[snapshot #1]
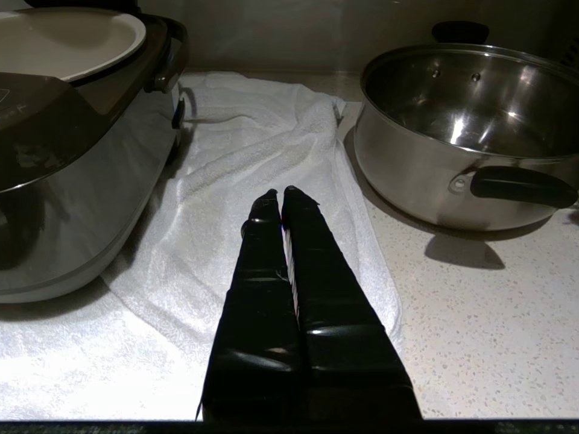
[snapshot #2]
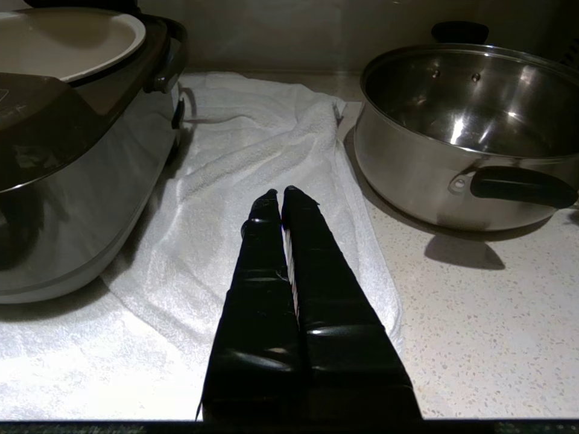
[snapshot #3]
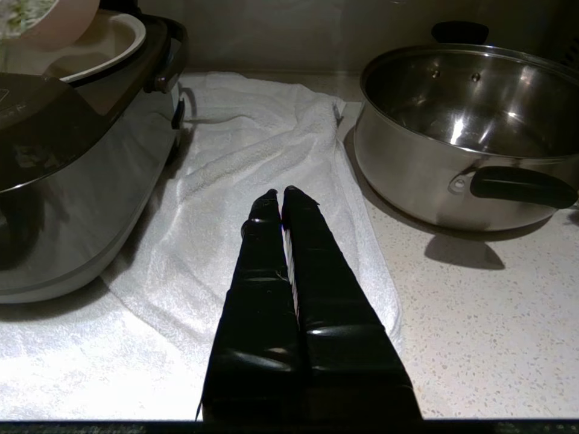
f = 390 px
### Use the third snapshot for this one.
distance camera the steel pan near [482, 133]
around 51.0 cm

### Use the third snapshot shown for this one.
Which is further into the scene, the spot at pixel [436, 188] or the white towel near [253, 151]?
the white towel near [253, 151]

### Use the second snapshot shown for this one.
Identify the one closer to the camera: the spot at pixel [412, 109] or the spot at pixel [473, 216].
the spot at pixel [473, 216]

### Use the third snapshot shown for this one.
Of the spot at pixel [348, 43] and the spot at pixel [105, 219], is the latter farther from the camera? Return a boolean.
false

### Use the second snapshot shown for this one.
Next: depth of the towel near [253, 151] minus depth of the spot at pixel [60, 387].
around 21.2 cm

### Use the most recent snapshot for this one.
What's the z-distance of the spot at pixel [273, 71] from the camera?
around 63.0 cm

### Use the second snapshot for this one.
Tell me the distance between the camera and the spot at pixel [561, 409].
around 31.3 cm

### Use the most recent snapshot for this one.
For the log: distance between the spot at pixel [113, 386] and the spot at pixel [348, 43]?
around 55.4 cm

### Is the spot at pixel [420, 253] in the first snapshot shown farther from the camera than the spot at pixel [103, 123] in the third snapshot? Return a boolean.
true

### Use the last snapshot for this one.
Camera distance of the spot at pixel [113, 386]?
around 28.6 cm

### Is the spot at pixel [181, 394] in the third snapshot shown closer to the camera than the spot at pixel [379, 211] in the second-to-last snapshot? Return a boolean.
true

